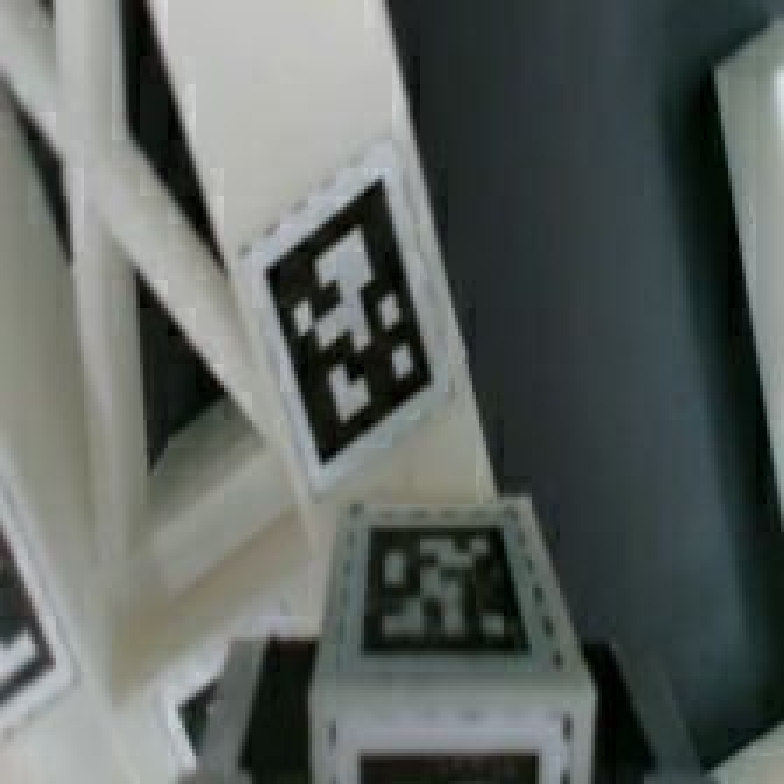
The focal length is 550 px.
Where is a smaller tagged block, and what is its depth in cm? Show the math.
Location: (449, 652)
Endpoints: (320, 642), (575, 642)
Apparent size = 575 - 320 = 255 px
Physical size ≈ 3.0 cm
Distance from the camera = focal length * physical size / apparent size = 550 * 3.0 / 255 = 6.5 cm
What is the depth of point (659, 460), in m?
0.20
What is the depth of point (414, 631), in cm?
6.6
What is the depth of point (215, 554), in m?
0.11
